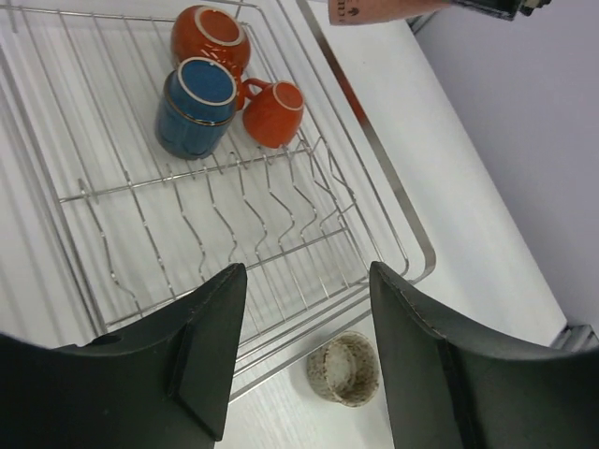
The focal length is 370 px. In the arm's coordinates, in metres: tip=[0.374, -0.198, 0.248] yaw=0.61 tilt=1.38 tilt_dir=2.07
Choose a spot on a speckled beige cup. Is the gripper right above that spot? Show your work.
Speckled beige cup: at (343, 367)
Where the gripper would land: (183, 345)
Gap right in the image ≈ 0.175 m
Gap up in the image ≈ -0.008 m
Image right, in the arm's axes = (cos(yaw), sin(yaw)) = (cos(0.61), sin(0.61)) = (0.820, 0.573)
Image up, in the arm's axes = (-sin(yaw), cos(yaw)) = (-0.573, 0.820)
Move = gap right × image right + gap up × image up = 0.175 × (0.820, 0.573) + (-0.008) × (-0.573, 0.820) = (0.148, 0.094) m
New position = tip + move = (0.374, -0.198) + (0.148, 0.094) = (0.522, -0.104) m
Length of the move = √(0.148² + 0.094²) = 0.175 m
Lined up (within 0.02 m)? 0.175 ≥ 0.02, so no
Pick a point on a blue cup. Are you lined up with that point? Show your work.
Blue cup: at (197, 109)
Where the gripper would land: (183, 345)
Gap right in the image ≈ -0.038 m (as if seen from straight overhead; perspective puts the point's pixel right of the landing spot)
Gap up in the image ≈ 0.174 m
Image right, in the arm's axes = (cos(yaw), sin(yaw)) = (cos(0.61), sin(0.61)) = (0.820, 0.573)
Image up, in the arm's axes = (-sin(yaw), cos(yaw)) = (-0.573, 0.820)
Move = gap right × image right + gap up × image up = -0.038 × (0.820, 0.573) + 0.174 × (-0.573, 0.820) = (-0.131, 0.121) m
New position = tip + move = (0.374, -0.198) + (-0.131, 0.121) = (0.243, -0.077) m
Length of the move = √((-0.131)² + 0.121²) = 0.178 m
Lined up (within 0.02 m)? 0.178 ≥ 0.02, so no
